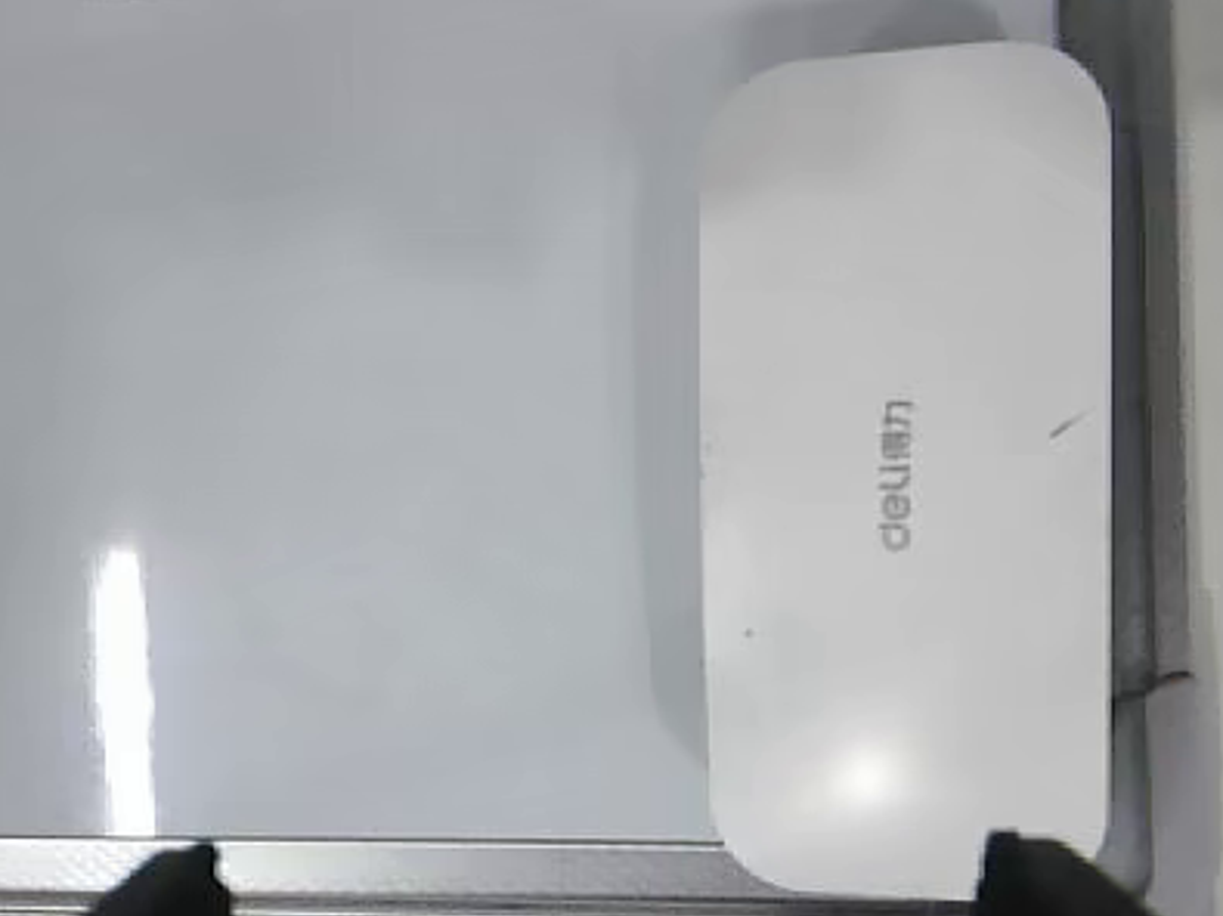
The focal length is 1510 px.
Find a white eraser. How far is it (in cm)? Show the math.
Pixel: (914, 462)
Opposite edges: (905, 51), (905, 898)
Apparent size = 898 - 51 = 847 px
Real size ≈ 13.1 cm
Distance from the camera = focal length × real size / apparent size = 1510 × 13.1 / 847 = 23.4 cm
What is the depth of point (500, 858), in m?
0.282
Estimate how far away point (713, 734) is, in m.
0.240
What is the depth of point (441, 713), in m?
0.285
